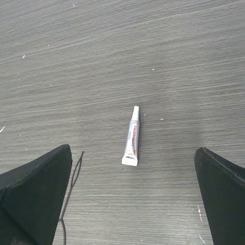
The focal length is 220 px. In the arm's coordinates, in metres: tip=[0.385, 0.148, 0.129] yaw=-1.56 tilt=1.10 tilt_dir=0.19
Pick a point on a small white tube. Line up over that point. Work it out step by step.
Small white tube: pixel (131, 137)
Spot straight below the gripper: (166, 159)
Gap right in the picture ~ -0.040 m
Gap up in the picture ~ 0.026 m
Picture right, in the arm's axes = (cos(yaw), sin(yaw)) = (cos(-1.56), sin(-1.56)) = (0.011, -1.000)
Picture up, in the arm's axes = (-sin(yaw), cos(yaw)) = (1.000, 0.011)
Move = gap right * picture right + gap up * picture up = -0.040 * (0.011, -1.000) + 0.026 * (1.000, 0.011) = (0.026, 0.040) m
Goal = tip + move = (0.385, 0.148) + (0.026, 0.040) = (0.411, 0.188) m
Distance to move = sqrt(0.026**2 + 0.040**2) = 0.048 m
Already lined up (within 0.02 m)? 0.048 >= 0.02, so no
